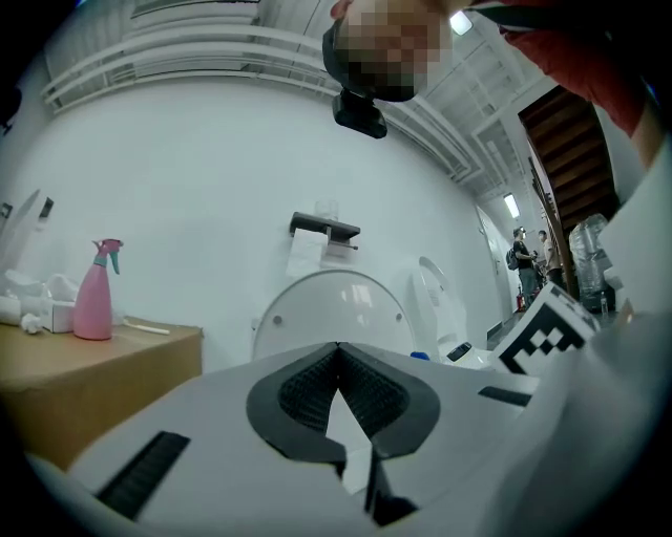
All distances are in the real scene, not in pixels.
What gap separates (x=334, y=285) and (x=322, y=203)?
1.424 ft

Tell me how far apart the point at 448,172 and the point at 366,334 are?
2.98 meters

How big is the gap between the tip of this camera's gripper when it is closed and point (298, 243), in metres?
0.47

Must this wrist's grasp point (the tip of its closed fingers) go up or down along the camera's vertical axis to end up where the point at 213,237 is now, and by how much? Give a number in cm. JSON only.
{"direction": "up", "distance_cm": 16.8}

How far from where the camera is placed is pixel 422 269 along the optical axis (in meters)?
0.90

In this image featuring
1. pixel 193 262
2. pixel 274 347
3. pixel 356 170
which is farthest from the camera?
pixel 356 170

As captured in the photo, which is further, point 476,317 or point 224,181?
point 476,317

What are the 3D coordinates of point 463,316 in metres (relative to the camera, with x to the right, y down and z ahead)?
(0.773, 0.293, 0.772)

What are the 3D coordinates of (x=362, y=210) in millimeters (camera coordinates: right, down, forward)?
(163, -331, 873)

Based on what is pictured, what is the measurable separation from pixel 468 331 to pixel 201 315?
1.83 m

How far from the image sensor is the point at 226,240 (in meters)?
0.53

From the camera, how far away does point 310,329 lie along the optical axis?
0.948ft

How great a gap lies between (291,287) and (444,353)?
0.70m

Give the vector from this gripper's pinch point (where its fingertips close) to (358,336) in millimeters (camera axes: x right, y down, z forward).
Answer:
(44, 96, 215)

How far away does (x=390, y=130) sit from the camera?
1504mm

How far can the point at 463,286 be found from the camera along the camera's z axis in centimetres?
121.6

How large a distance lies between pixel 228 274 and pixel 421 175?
1.91m

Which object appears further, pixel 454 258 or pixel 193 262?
pixel 454 258

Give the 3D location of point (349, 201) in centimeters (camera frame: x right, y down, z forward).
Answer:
(8.2, -36.9, 84.5)

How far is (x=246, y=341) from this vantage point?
0.47 m

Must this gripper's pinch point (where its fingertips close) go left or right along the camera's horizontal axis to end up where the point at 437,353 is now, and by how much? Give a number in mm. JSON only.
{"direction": "right", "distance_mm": 418}

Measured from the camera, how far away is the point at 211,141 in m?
0.58

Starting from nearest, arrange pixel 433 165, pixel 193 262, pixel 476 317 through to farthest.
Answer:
pixel 193 262, pixel 476 317, pixel 433 165

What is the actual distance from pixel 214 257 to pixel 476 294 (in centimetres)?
213.4

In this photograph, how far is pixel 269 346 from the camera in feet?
0.80

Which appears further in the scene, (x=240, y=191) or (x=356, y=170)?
(x=356, y=170)

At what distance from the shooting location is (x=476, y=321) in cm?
121.7
